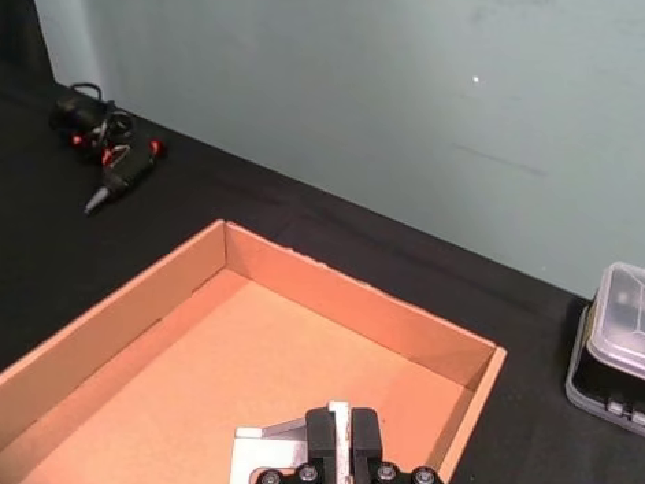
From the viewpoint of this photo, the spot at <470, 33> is 62 cm away.
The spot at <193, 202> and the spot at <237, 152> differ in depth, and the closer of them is the spot at <193, 202>.
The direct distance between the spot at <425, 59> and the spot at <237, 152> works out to 39 cm.
